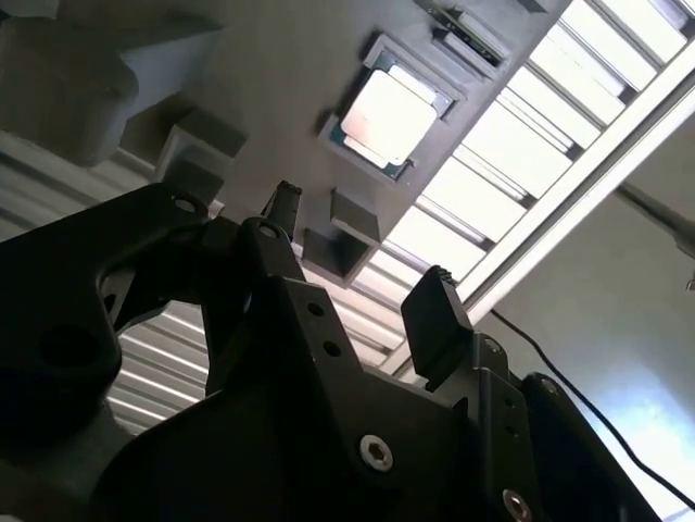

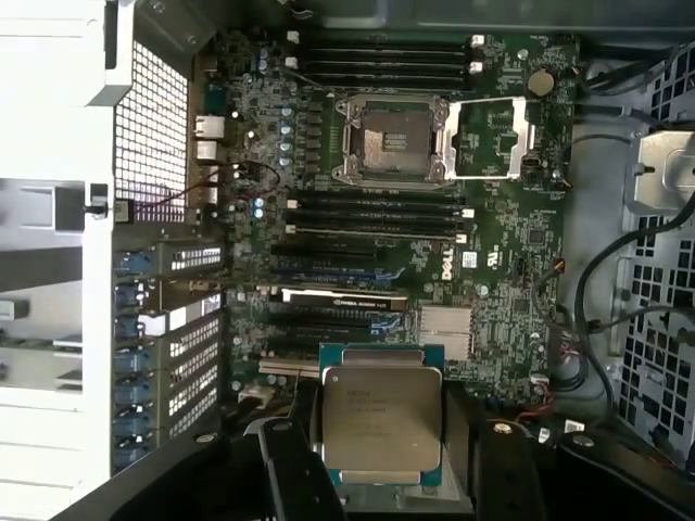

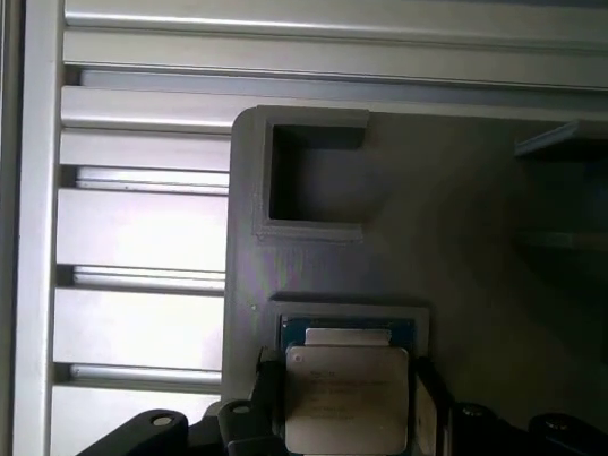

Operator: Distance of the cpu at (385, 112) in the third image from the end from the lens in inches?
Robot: 9.1
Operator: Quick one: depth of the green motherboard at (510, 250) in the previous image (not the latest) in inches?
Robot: 14.2
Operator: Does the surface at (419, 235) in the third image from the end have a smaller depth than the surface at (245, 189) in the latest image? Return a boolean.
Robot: False
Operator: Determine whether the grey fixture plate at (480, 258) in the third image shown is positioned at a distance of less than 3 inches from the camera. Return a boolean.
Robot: False
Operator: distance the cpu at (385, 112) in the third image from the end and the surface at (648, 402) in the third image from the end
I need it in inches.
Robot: 67.9
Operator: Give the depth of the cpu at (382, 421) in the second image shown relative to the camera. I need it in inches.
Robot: 6.1
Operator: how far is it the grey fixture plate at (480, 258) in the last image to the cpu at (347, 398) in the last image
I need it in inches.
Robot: 2.8
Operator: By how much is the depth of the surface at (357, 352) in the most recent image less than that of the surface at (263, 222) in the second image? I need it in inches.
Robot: 8.7
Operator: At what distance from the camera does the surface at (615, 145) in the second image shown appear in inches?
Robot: 14.2
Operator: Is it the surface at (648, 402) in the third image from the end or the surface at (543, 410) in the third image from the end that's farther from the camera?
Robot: surface at (648, 402) in the third image from the end
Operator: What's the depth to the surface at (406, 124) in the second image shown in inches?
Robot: 14.0
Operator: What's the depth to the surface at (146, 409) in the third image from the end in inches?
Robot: 15.3
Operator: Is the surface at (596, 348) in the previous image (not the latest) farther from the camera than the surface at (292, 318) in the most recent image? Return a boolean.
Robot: True
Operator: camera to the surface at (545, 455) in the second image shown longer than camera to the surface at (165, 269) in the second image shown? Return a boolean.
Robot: False
